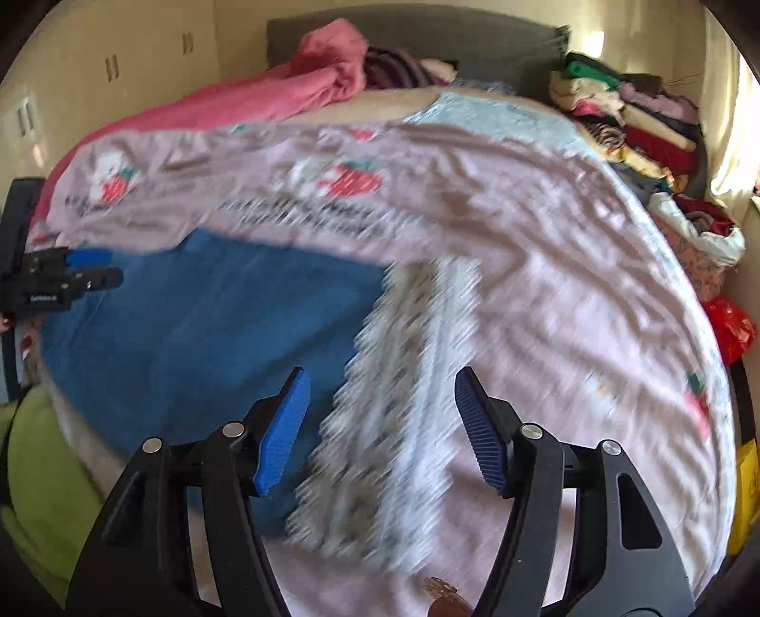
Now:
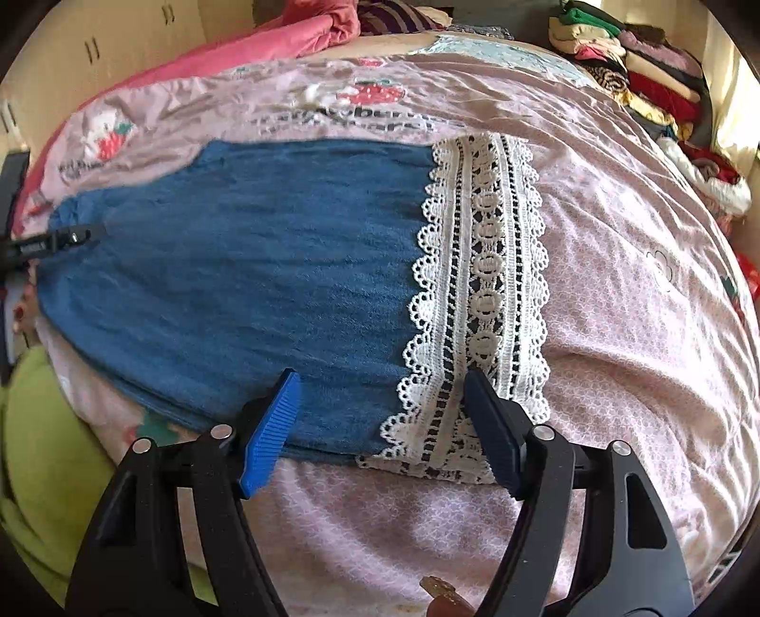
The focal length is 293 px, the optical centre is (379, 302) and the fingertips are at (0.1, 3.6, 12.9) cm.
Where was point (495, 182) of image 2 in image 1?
[426, 315]
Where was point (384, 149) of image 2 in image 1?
[342, 266]
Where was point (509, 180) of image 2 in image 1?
[441, 313]
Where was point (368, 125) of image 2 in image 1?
[338, 226]
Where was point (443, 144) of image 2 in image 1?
[394, 270]
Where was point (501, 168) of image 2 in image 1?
[436, 300]
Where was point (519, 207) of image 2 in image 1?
[442, 342]
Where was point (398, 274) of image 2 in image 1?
[320, 400]
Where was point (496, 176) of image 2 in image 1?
[429, 309]
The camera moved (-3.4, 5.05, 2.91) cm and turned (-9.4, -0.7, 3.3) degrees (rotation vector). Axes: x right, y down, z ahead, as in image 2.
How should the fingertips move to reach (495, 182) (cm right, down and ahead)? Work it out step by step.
In image 1: (426, 315)
Lens distortion: too large to triangulate
Estimated depth ≈ 14.5 cm
Right of the camera ≈ 6.5 cm
Down from the camera ≈ -6.8 cm
Offset = (right, down, depth) - fingertips = (6.5, -6.8, 14.5) - (0.1, 3.6, 12.9) = (6.4, -10.4, 1.6) cm
Is that point where the fingertips would close? no
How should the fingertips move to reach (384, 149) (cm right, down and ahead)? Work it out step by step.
In image 1: (342, 266)
Lens distortion: too large to triangulate
Estimated depth ≈ 18.9 cm
Right of the camera ≈ 0.4 cm
Down from the camera ≈ -11.0 cm
Offset = (right, down, depth) - fingertips = (0.4, -11.0, 18.9) - (0.1, 3.6, 12.9) = (0.3, -14.6, 6.0) cm
Is that point where the fingertips would close? no
